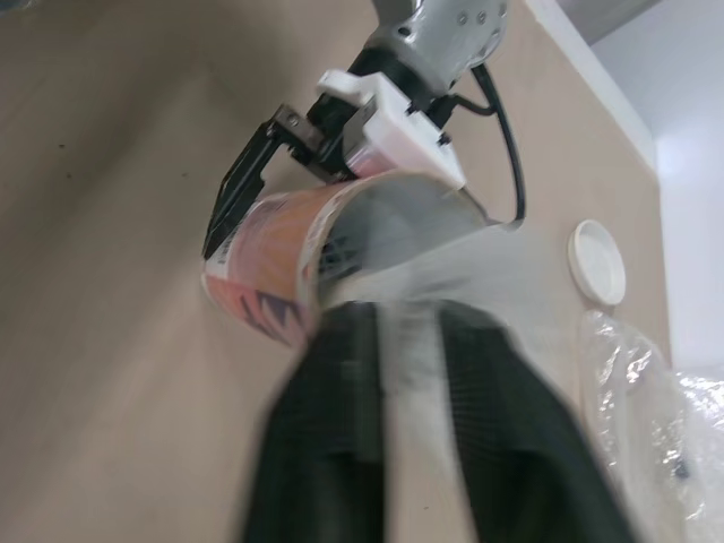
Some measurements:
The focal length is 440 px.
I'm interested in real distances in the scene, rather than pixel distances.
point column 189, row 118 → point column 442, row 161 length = 15.7 centimeters.
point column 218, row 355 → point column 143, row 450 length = 5.6 centimeters.
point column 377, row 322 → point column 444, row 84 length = 17.8 centimeters.
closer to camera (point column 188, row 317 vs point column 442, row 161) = Point column 442, row 161.
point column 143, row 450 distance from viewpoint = 20.2 centimeters.
